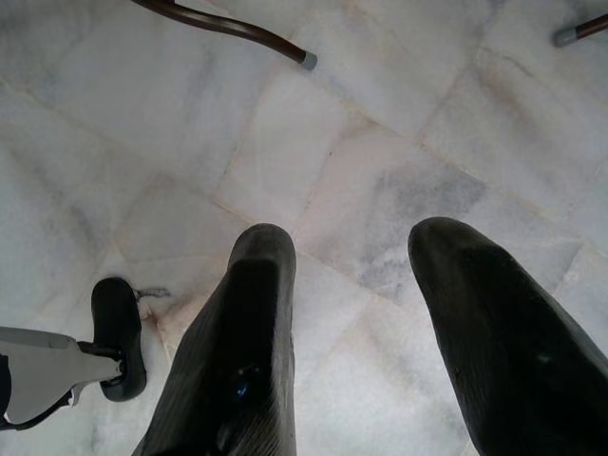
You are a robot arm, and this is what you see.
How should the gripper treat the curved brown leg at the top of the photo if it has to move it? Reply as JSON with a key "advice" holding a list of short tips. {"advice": ["Check what the leg is attached to before moving it", "Grip it firmly but gently to avoid scratching the finish", "Lift it rather than dragging it across the tiles"]}
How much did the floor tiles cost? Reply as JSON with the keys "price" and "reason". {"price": null, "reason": "The photo doesn't show what the tiles cost, so I can't tell."}
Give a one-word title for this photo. Gripper
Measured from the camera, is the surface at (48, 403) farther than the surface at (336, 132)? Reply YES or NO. NO
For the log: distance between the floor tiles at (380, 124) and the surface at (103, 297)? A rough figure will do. 54 centimeters
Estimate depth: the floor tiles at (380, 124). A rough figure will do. 66 centimeters
